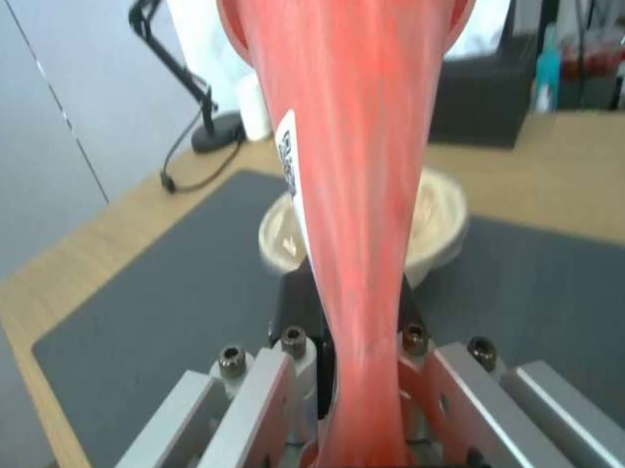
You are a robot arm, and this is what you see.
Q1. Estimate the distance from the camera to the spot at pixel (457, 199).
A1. That's 32.1 cm.

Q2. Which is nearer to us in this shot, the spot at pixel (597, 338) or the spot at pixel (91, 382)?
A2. That would be the spot at pixel (597, 338).

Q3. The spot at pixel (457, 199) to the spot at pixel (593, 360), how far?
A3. Just about 14.9 cm.

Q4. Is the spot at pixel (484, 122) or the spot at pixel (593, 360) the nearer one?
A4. The closer one is the spot at pixel (593, 360).

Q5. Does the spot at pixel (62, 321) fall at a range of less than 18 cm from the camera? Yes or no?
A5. No.

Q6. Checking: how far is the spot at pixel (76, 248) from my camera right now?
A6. Roughly 56.4 cm from the viewpoint.

